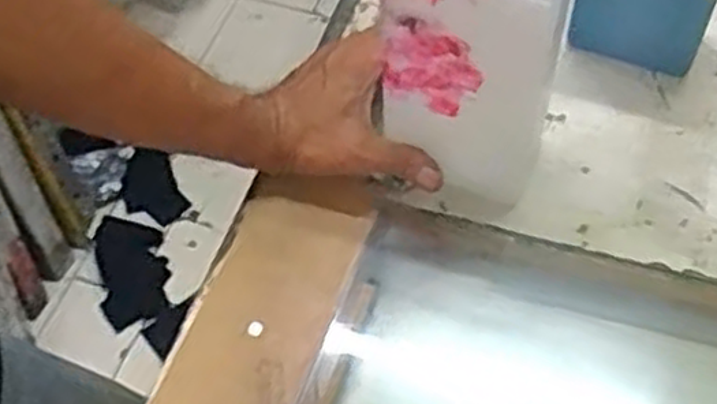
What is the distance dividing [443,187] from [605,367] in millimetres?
153

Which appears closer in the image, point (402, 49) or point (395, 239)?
point (402, 49)

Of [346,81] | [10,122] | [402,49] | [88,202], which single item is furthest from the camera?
[88,202]

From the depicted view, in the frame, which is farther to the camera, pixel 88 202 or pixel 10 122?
pixel 88 202

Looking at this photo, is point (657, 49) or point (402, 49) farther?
point (657, 49)

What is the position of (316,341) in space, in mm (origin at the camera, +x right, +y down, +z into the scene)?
(-22, 80, 537)

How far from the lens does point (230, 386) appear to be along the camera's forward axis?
0.527 meters

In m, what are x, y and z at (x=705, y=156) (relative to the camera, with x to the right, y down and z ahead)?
(0.238, -0.030, 0.581)

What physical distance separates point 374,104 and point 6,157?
0.779 meters

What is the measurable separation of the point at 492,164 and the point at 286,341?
0.162 m

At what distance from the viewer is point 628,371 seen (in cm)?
54.4

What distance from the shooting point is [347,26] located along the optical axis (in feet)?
2.164

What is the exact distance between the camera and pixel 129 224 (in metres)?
1.467

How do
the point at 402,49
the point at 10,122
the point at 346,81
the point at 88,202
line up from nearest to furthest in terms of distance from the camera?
1. the point at 402,49
2. the point at 346,81
3. the point at 10,122
4. the point at 88,202

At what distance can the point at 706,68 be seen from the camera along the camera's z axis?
2.045 ft

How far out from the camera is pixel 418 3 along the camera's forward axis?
460 mm

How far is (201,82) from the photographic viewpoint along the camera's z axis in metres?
0.518

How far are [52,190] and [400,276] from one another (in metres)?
0.897

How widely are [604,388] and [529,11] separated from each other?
0.250m

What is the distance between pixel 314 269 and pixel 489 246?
11.2 centimetres

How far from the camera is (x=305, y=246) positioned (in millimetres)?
567

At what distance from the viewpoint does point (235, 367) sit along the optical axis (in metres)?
0.533

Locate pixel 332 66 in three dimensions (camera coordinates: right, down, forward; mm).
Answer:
(-15, -87, 574)
